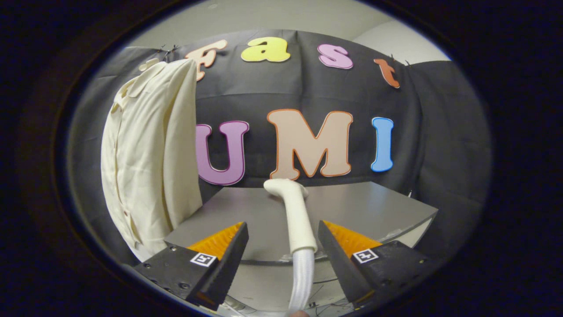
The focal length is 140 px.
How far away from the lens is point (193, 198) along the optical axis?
0.828ft

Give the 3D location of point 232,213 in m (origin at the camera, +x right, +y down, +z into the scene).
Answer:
(-0.110, 0.118, 0.272)

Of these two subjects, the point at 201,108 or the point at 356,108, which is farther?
the point at 356,108

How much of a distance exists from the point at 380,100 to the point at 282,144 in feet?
1.919

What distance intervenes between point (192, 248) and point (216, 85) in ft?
2.117

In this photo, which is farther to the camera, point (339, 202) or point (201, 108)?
point (201, 108)

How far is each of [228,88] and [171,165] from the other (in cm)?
46.4

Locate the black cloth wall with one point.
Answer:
(440, 132)

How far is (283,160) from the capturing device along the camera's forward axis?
22.10 inches

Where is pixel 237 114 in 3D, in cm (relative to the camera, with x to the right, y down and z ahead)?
(-18.6, -22.2, 50.6)

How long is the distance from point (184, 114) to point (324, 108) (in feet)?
1.667

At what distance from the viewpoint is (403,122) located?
0.588m

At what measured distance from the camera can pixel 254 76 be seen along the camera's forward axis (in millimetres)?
484

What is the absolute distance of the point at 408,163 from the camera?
0.633m

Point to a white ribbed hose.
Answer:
[302,277]

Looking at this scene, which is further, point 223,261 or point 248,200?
point 248,200

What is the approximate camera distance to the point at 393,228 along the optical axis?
17.9cm

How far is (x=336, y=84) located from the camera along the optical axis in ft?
1.721

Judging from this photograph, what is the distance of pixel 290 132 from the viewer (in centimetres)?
53.9
